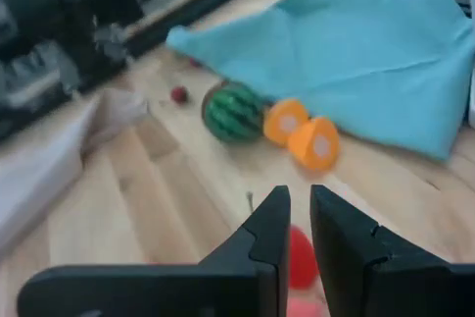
What width must the gripper clear to close on the green striped ball in centimeters? Number only. Answer: 5.7
Report the depth value at the green striped ball. (in centimeters) Number only. Answer: 29.5
